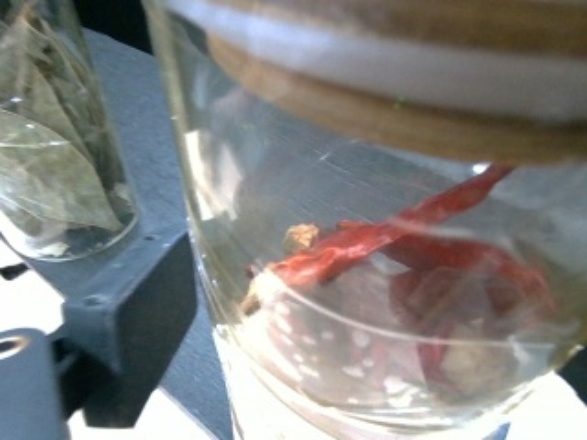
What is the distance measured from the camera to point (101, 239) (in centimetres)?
20.9

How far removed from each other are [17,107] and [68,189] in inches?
1.60

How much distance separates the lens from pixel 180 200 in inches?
9.29

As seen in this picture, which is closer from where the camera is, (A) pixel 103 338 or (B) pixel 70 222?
(A) pixel 103 338

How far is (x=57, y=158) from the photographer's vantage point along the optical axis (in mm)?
182

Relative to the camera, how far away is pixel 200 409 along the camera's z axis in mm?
151

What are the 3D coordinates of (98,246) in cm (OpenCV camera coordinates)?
(-9.9, 1.4, 20.8)

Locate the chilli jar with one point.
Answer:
(404, 275)

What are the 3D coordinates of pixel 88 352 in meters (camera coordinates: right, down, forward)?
(-0.033, 0.022, 0.066)

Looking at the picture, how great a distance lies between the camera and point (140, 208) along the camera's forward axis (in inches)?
9.10

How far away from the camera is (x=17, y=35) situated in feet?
0.52

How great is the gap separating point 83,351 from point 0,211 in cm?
16.2

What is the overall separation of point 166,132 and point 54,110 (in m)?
0.11

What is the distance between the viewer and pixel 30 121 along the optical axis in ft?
0.56

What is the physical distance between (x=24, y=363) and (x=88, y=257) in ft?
0.53

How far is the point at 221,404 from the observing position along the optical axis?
15.2cm
